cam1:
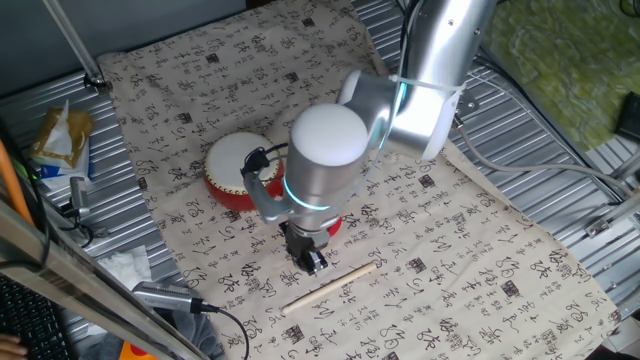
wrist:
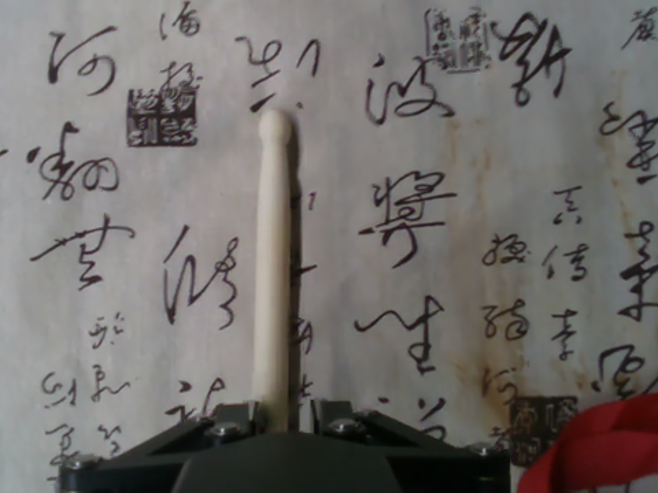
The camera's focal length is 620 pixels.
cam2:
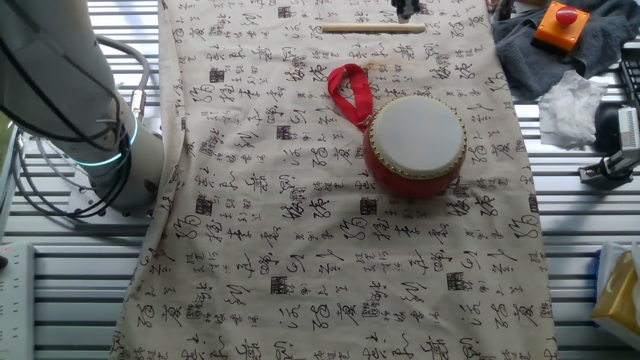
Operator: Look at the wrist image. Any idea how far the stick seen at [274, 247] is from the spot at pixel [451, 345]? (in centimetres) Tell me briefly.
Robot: distance from the stick seen at [274, 247] to the spot at pixel [451, 345] is roughly 8.8 centimeters
